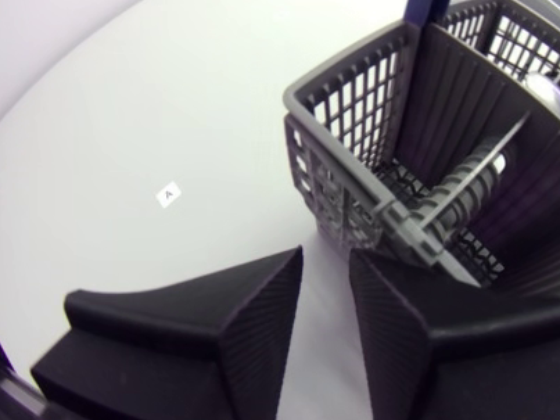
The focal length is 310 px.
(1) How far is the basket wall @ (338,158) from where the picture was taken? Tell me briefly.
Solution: Estimated at 94 mm.
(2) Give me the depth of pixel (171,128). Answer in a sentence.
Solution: Its depth is about 258 mm.
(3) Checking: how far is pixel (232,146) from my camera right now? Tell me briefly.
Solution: 239 mm, roughly.
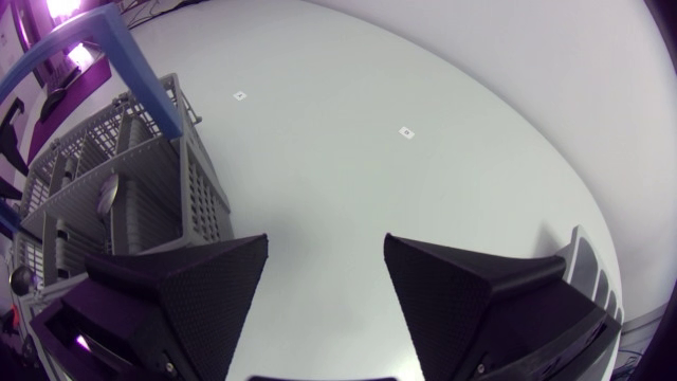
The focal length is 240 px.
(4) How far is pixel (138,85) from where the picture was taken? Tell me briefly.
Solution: Estimated at 82 mm.
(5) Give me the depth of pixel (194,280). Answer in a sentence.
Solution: Its depth is about 48 mm.
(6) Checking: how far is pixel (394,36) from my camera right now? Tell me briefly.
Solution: 450 mm, roughly.
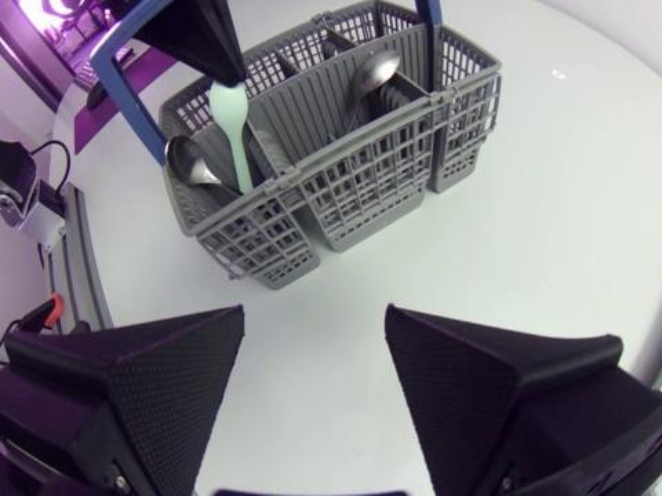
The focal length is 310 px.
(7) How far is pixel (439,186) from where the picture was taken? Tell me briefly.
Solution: Estimated at 251 mm.
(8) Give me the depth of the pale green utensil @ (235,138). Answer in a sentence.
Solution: Its depth is about 187 mm.
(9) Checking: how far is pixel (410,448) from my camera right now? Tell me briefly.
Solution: 186 mm, roughly.
